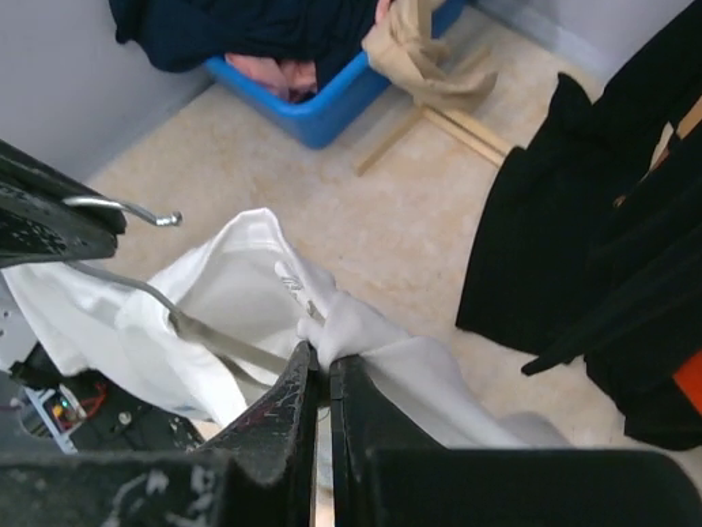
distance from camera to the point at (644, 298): 270 mm
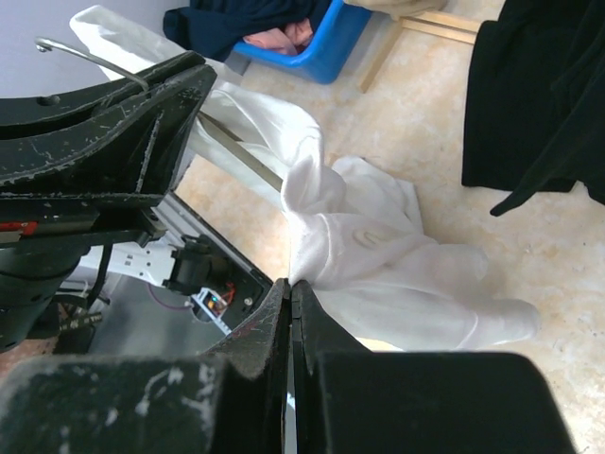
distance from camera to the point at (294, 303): 113 mm
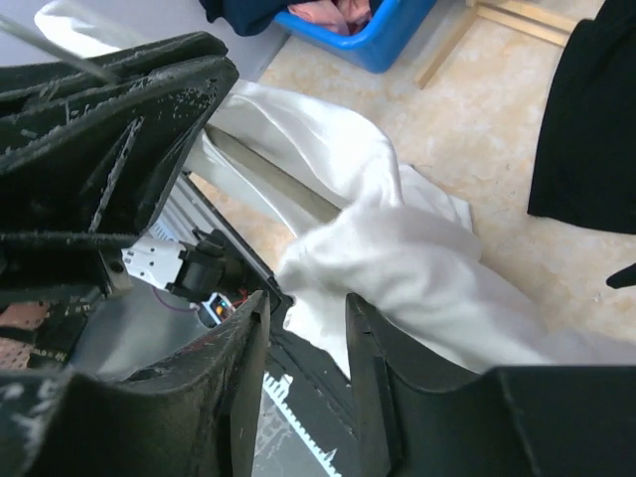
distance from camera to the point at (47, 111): 114 mm
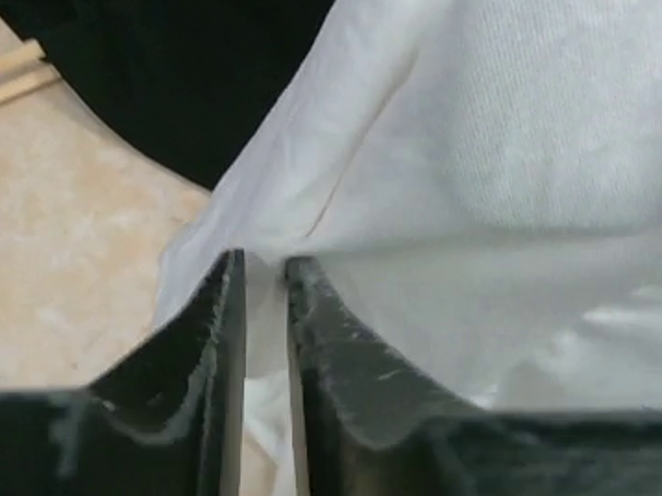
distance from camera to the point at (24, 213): 520 mm
